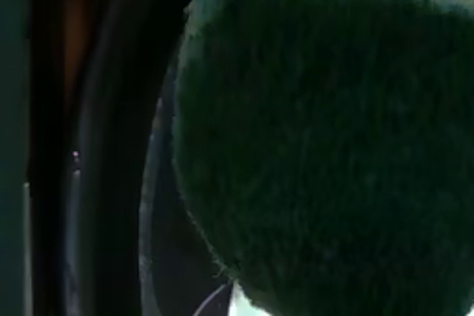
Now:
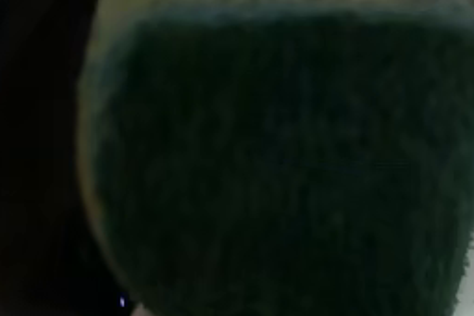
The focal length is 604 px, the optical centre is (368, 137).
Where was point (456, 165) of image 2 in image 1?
moved
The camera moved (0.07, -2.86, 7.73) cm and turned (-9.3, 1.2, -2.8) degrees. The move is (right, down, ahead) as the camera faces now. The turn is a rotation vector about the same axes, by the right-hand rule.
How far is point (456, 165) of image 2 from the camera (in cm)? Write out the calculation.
In image 1: it moved, so can't triangulate
Depth: about 7.5 cm
